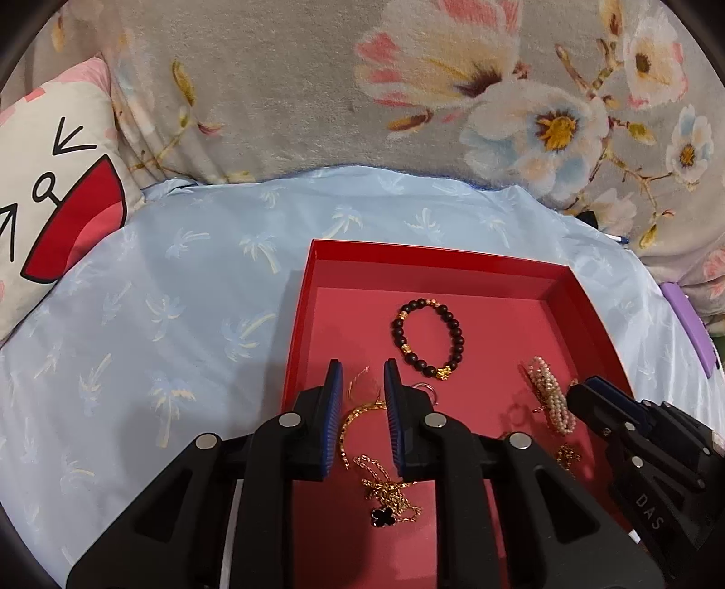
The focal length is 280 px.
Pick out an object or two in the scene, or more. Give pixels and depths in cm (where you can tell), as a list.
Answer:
- cartoon-face pillow (55,190)
- pale blue palm-print sheet (181,317): 19.0 cm
- grey floral blanket (317,91): 25.3 cm
- black clover pendant (385,514): 11.8 cm
- gold chain bracelet (352,414)
- black bead bracelet (428,338)

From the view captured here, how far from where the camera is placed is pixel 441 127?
28.6 cm

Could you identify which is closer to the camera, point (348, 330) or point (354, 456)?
point (354, 456)

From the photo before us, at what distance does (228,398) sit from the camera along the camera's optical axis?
0.159 m

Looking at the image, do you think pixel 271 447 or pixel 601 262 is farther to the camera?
pixel 601 262

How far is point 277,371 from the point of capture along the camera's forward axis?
0.177 meters

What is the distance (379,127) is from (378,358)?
0.874 feet

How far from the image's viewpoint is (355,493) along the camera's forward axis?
5.03 inches

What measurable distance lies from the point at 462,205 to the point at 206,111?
1.136 ft

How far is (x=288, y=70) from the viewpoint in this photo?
0.747ft

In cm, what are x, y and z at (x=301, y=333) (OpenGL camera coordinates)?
(-3.7, -2.3, -16.2)

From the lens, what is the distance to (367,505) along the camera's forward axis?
123 millimetres

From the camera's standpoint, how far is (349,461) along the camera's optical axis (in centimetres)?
14.0

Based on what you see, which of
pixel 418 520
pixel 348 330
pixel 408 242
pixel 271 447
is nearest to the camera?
pixel 271 447

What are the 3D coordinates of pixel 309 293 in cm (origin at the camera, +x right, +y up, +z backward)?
(-3.7, 0.1, -18.9)

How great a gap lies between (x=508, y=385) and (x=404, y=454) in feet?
0.494

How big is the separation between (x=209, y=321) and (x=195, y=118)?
27.9 cm

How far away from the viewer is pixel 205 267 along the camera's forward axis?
0.224 m
